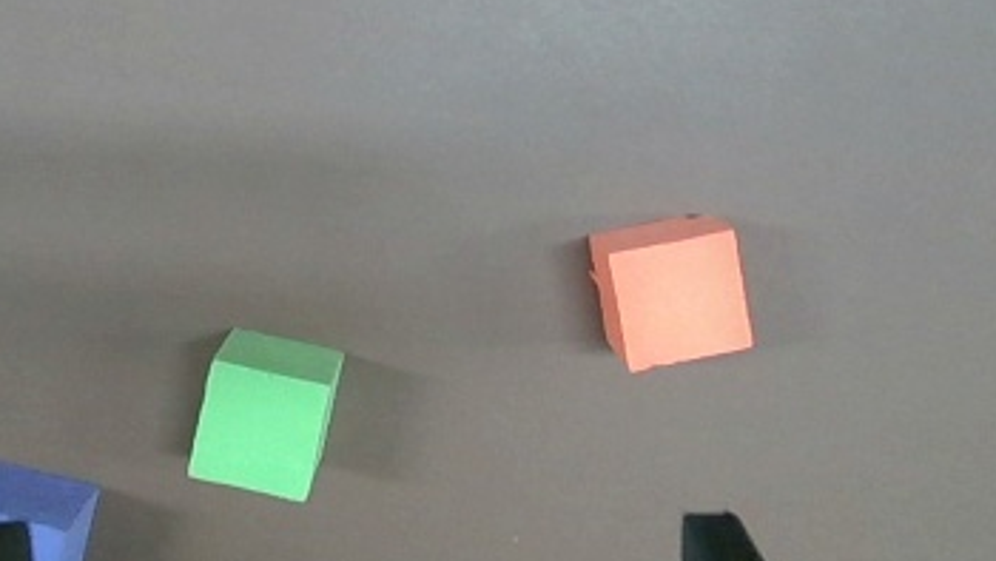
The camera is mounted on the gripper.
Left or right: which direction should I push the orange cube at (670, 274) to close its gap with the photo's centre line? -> Left.
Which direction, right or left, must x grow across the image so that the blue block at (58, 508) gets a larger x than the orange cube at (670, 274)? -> Left.
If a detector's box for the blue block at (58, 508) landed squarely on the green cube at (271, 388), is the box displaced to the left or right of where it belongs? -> Right.
